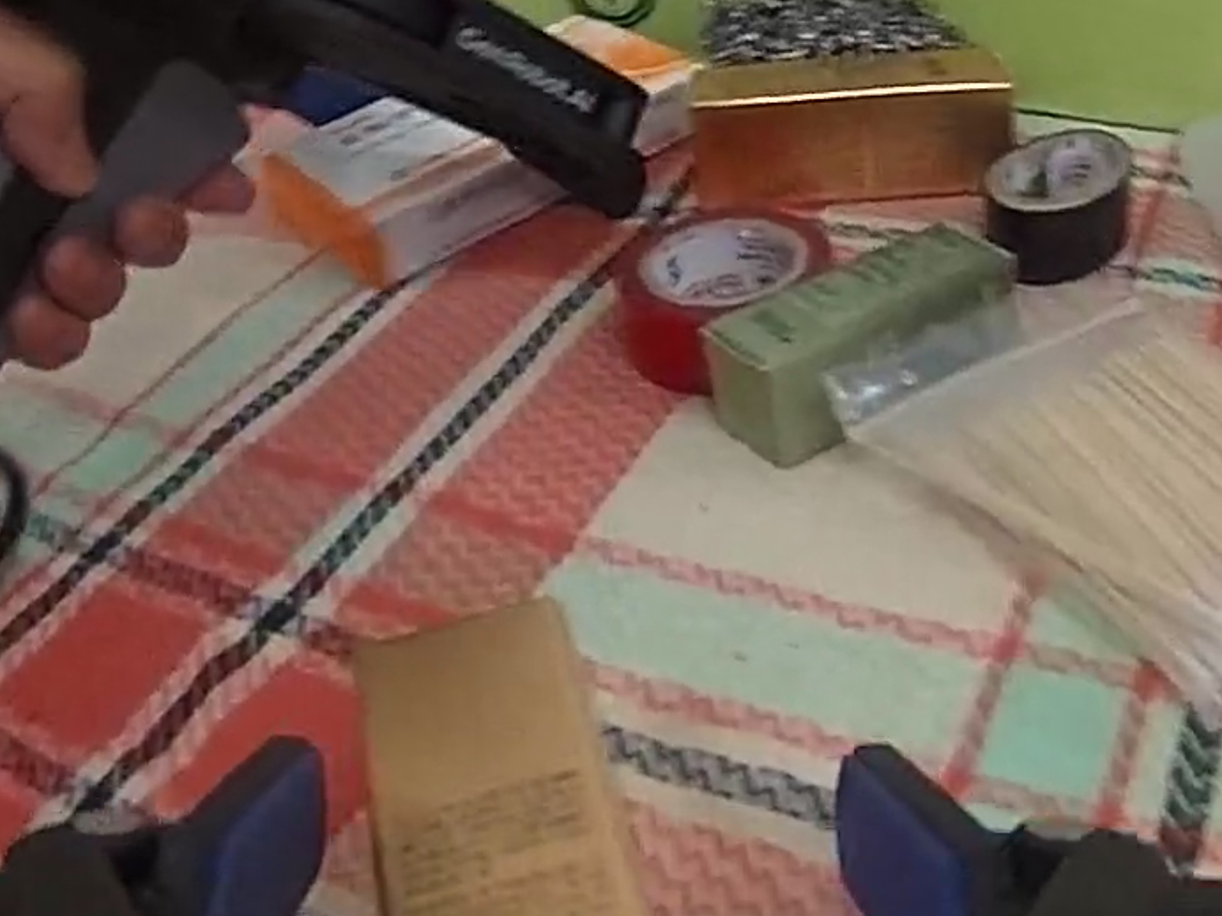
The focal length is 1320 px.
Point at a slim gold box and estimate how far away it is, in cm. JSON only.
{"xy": [801, 126], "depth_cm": 31.1}
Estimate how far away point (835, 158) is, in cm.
31.4
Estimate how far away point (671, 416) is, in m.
0.264
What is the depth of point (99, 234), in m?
0.255
